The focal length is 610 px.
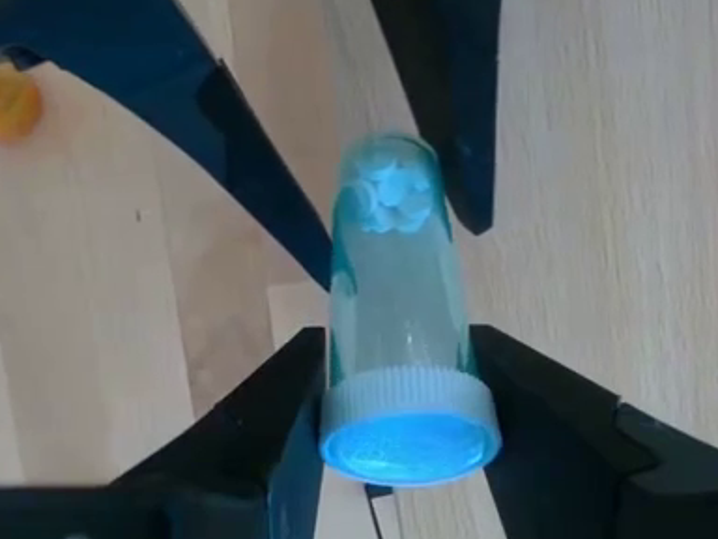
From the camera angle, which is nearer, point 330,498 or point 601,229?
point 601,229

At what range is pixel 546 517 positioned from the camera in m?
0.079

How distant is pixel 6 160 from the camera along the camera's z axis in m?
0.297

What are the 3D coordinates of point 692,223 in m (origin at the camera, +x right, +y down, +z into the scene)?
(0.100, -0.014, 0.186)

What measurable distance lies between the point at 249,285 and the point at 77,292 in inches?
3.49

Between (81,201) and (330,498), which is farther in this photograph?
(330,498)

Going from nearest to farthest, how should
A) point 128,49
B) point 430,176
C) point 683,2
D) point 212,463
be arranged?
point 212,463, point 128,49, point 430,176, point 683,2

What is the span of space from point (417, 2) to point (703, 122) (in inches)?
4.80

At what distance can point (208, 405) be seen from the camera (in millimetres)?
324

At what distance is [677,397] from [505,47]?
119 mm

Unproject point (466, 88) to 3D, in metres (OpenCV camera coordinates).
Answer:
(0.019, -0.032, 0.108)

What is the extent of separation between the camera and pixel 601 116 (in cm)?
17.9

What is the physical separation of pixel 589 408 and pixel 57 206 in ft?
0.969

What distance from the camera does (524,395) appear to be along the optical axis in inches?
3.28

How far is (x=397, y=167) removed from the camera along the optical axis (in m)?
0.110

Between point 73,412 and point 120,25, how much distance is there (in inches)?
11.03

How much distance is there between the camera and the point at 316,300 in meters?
0.323

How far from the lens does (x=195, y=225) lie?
1.023ft

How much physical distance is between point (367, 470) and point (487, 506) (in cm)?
11.2

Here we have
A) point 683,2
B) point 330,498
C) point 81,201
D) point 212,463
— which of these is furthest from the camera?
point 330,498

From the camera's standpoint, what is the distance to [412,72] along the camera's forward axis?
0.381 feet

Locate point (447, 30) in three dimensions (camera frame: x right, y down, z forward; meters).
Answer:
(0.015, -0.040, 0.102)
